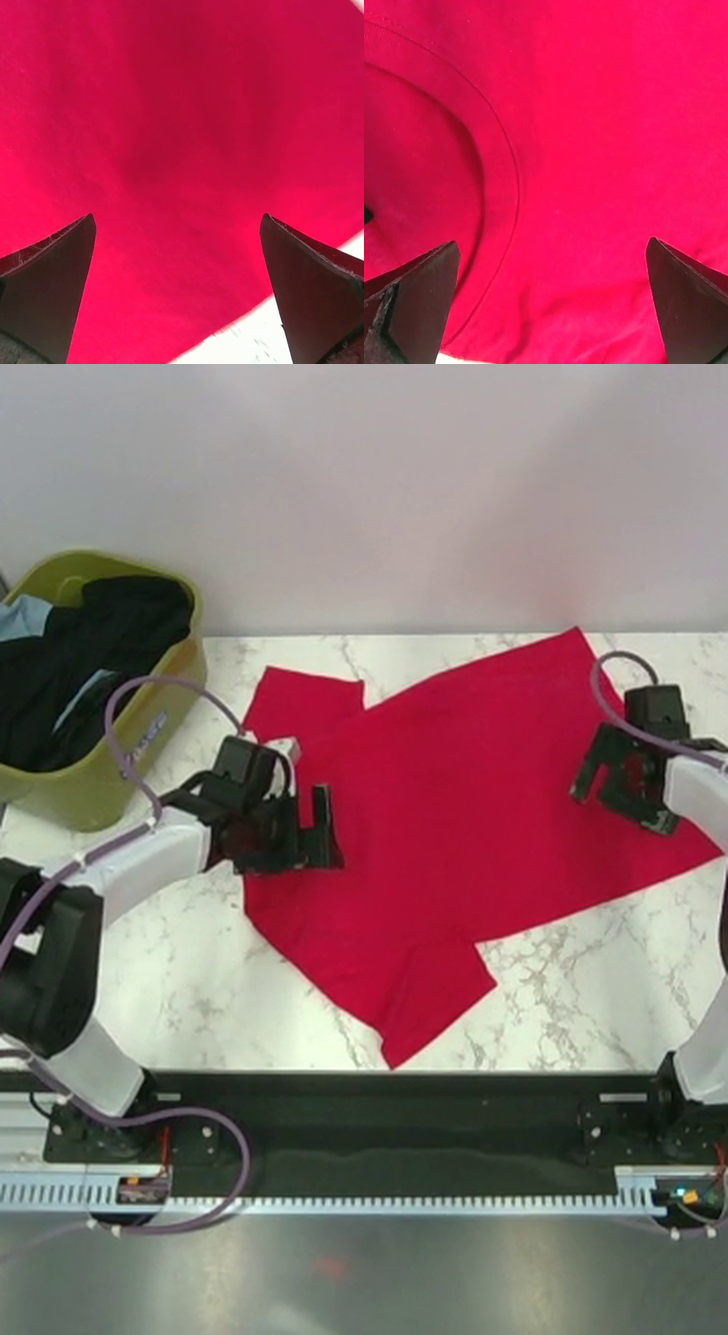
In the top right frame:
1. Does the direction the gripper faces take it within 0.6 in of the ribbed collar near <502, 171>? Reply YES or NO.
NO
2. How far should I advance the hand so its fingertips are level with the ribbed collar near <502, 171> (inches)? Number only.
2.0
